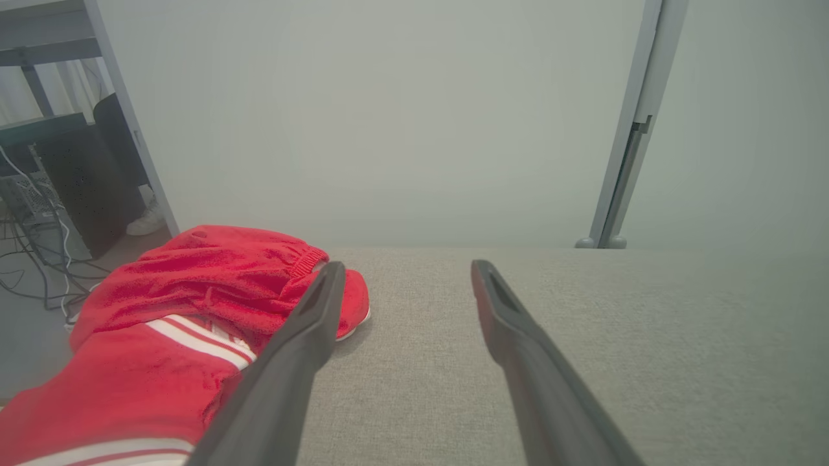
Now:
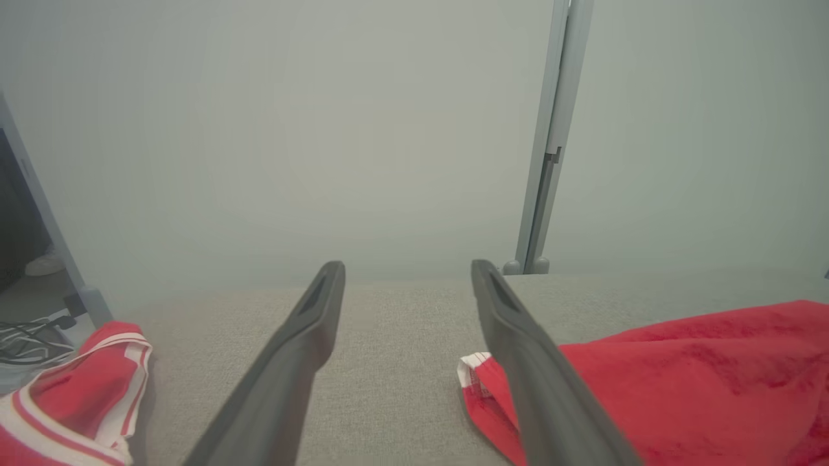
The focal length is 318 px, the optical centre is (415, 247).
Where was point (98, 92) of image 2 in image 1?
[199, 64]
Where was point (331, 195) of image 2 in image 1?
[404, 163]
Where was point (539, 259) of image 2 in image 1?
[615, 238]
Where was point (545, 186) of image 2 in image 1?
[630, 158]
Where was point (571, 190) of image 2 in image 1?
[659, 163]
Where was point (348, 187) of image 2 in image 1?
[421, 156]
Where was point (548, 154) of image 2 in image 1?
[636, 123]
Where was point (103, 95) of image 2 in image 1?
[204, 67]
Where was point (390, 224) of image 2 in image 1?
[461, 195]
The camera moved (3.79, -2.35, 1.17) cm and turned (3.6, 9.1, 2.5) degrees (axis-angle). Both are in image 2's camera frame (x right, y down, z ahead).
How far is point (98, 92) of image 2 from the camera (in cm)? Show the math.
Match in image 1: (199, 64)
Lens distortion: too large to triangulate
Estimated depth ≈ 51.9 cm
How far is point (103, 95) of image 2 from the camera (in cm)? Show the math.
Match in image 1: (204, 67)
Lens distortion: too large to triangulate
Estimated depth ≈ 52.3 cm
